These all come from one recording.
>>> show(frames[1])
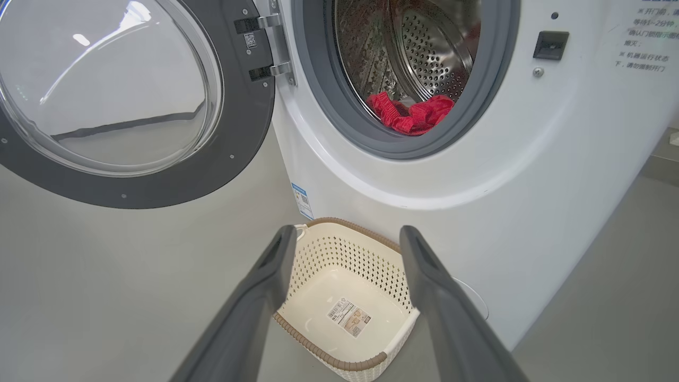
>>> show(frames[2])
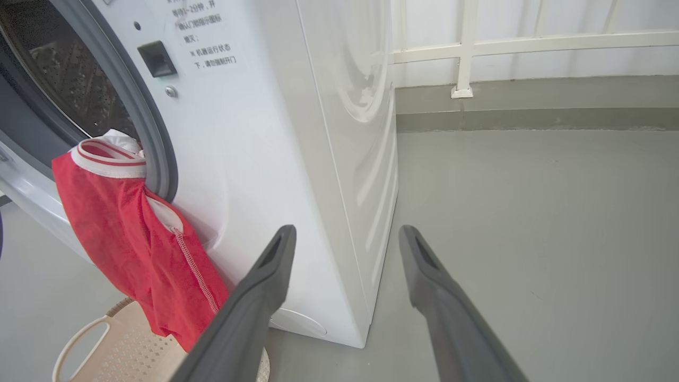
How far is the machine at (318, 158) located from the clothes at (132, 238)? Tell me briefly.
Roughly 265 millimetres.
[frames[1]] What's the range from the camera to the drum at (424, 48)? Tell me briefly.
574 millimetres or so.
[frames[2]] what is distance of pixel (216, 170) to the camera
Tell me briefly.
Estimated at 208 millimetres.
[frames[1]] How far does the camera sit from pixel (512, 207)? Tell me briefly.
Somewhere near 282 millimetres.
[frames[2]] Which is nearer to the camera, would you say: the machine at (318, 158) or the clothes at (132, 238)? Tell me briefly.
The machine is nearer the lens.
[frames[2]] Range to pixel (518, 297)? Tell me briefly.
The depth is 426 millimetres.
